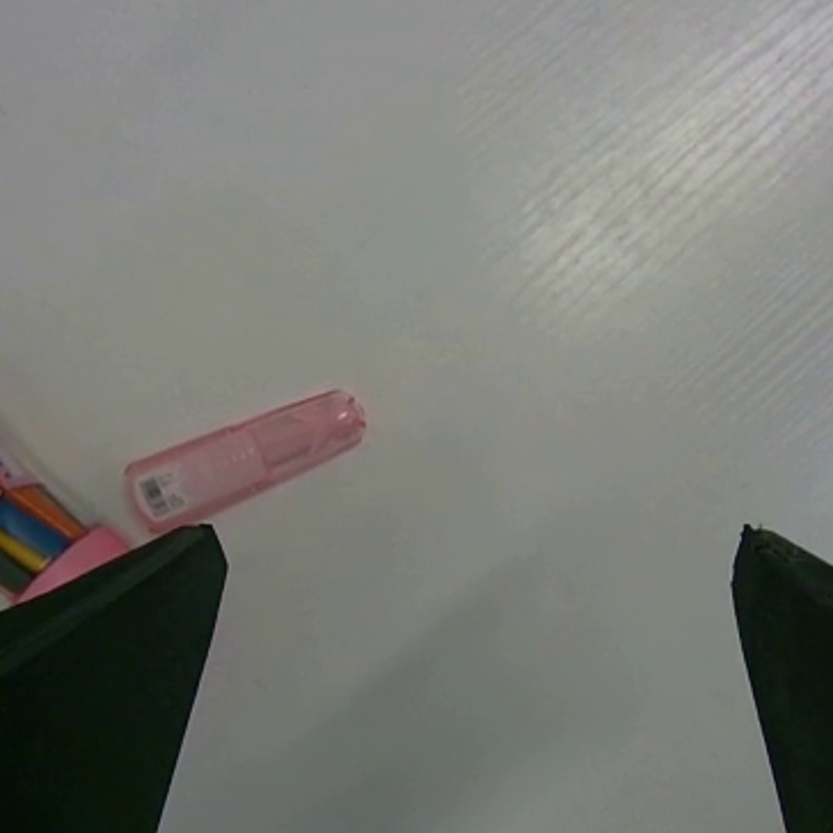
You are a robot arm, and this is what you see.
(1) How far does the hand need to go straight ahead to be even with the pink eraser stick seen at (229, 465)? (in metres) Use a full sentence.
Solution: To be level with the pink eraser stick seen at (229, 465), the gripper must still advance 0.107 m.
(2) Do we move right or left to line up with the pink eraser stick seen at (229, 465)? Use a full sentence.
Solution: With respect to the fingers, the pink eraser stick seen at (229, 465) is located on the left.
